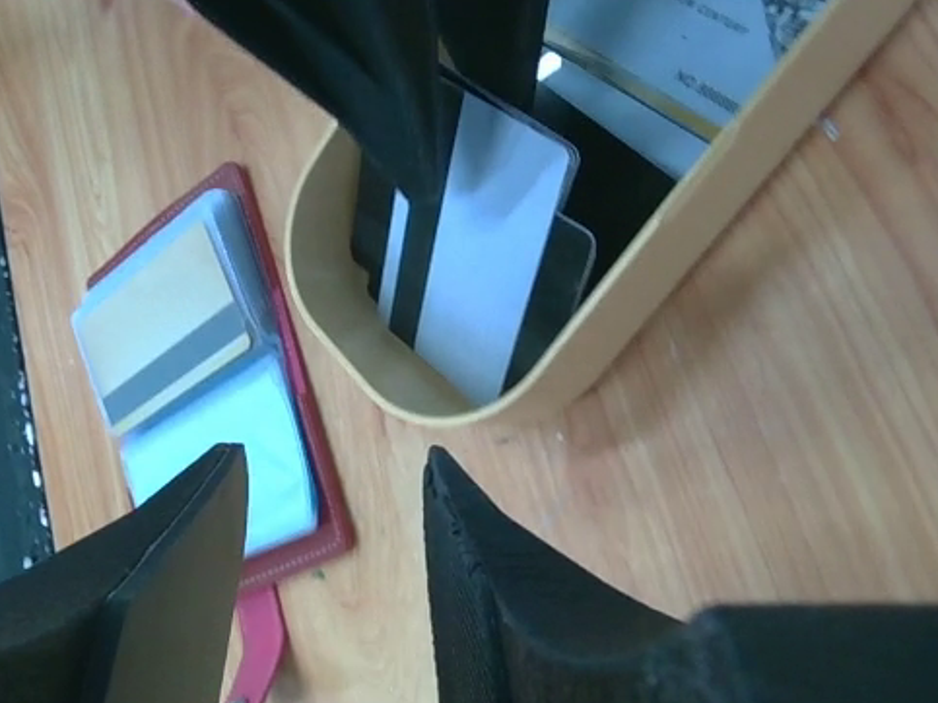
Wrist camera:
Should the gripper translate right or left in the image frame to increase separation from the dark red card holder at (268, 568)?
Right.

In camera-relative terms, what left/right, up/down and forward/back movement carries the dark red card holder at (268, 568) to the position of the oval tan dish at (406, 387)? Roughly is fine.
Right: 5 cm, up: 7 cm, back: 6 cm.

